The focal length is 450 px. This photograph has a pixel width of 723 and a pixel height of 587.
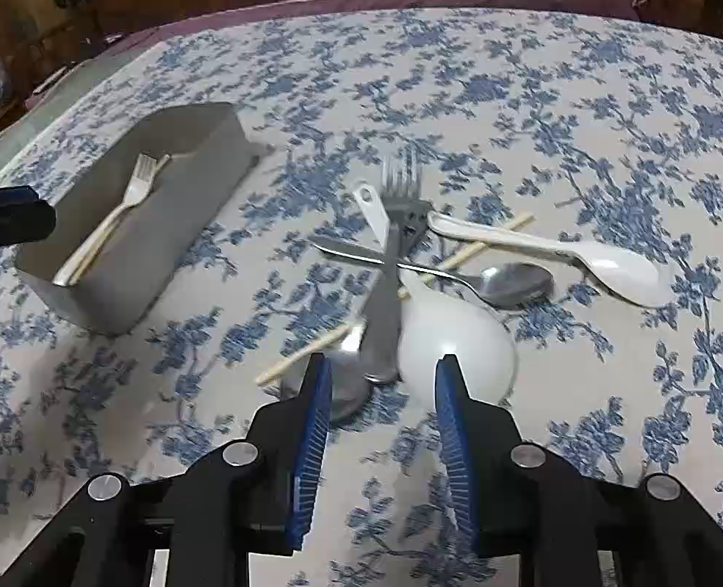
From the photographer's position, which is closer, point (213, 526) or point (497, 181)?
point (213, 526)

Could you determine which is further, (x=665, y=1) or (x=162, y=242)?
(x=665, y=1)

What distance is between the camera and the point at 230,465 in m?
0.079

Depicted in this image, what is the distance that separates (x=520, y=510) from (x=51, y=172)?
64.1cm

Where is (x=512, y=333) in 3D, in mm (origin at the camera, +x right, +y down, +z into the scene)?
(78, 22, 225)

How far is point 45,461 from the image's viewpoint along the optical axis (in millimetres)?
222

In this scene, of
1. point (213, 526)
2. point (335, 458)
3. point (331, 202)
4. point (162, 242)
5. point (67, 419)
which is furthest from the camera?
point (331, 202)

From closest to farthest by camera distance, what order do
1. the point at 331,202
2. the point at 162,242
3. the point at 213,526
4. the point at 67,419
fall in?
the point at 213,526 < the point at 67,419 < the point at 162,242 < the point at 331,202

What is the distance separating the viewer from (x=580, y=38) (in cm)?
44.7

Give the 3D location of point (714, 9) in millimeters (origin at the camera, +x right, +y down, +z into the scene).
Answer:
(668, -525, 529)

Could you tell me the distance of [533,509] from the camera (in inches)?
2.66

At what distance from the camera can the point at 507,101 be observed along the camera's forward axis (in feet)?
1.211

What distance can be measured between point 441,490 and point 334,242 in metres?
0.167

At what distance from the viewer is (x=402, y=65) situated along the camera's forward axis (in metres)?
0.453

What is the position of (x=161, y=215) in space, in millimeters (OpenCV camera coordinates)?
(-137, -51, 284)

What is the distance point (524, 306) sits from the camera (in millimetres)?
234

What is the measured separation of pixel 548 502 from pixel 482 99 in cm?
38.5

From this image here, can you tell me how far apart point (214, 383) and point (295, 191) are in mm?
163

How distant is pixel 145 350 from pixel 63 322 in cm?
10.1

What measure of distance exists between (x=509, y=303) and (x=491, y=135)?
173 mm

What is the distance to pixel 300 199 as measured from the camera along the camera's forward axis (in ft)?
1.078

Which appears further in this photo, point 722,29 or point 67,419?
point 722,29

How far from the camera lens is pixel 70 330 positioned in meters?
0.290
